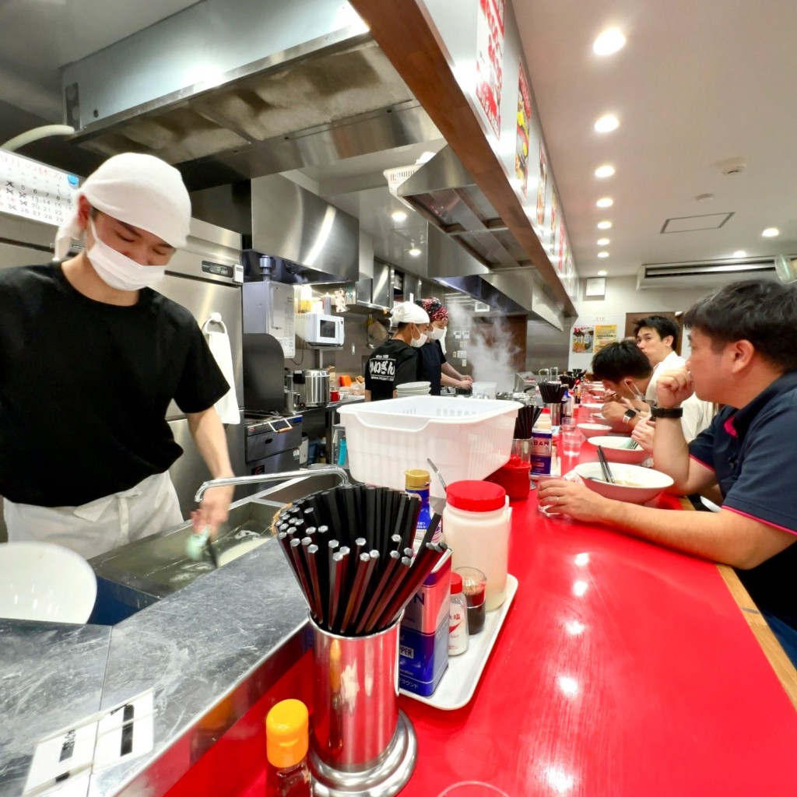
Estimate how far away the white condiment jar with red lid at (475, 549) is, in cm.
77.4
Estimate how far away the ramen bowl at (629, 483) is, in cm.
147.7
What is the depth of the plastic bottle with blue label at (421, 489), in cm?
77.2
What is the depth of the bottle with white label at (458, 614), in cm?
67.1
